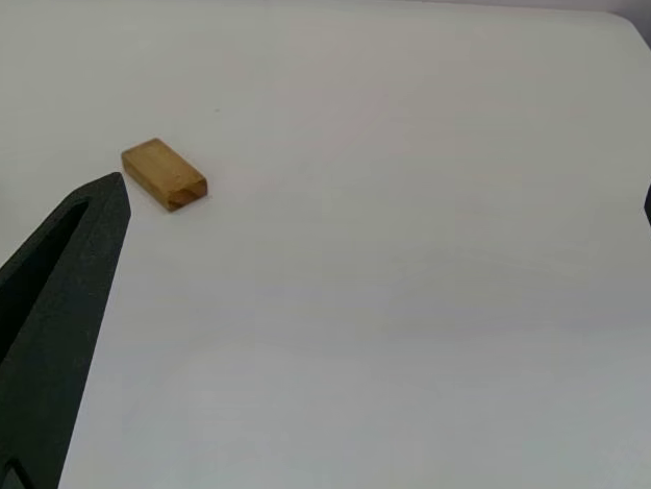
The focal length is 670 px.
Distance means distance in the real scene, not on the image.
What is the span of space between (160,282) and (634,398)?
0.773 feet

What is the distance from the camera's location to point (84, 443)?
281 millimetres

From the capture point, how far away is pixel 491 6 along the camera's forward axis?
2.121 ft

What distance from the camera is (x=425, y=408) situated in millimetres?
299

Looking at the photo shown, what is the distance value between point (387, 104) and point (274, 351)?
0.25m

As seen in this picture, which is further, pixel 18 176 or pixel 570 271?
pixel 18 176

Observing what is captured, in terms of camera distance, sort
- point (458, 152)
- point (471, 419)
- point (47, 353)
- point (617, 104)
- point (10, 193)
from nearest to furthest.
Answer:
point (47, 353)
point (471, 419)
point (10, 193)
point (458, 152)
point (617, 104)

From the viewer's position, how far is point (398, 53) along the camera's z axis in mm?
566

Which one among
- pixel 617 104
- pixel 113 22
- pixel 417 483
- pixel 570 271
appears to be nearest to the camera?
pixel 417 483

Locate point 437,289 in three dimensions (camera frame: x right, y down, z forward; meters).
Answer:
(0.059, 0.023, 0.354)

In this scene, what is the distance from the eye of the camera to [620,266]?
0.37 metres

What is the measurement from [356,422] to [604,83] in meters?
0.38

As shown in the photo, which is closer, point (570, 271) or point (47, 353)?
point (47, 353)

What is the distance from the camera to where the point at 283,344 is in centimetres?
32.3

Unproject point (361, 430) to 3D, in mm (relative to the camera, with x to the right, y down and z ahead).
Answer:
(15, 79, 289)

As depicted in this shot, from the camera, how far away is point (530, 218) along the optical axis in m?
0.40

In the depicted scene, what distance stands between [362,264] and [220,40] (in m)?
0.30

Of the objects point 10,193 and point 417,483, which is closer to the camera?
point 417,483

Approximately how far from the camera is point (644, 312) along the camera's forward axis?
34.4 cm

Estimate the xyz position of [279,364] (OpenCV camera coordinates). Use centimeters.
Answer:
(-2.1, 5.5, 31.5)

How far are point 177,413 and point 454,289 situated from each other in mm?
153

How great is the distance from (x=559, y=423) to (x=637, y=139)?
0.860 ft

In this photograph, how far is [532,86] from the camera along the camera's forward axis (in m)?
0.53
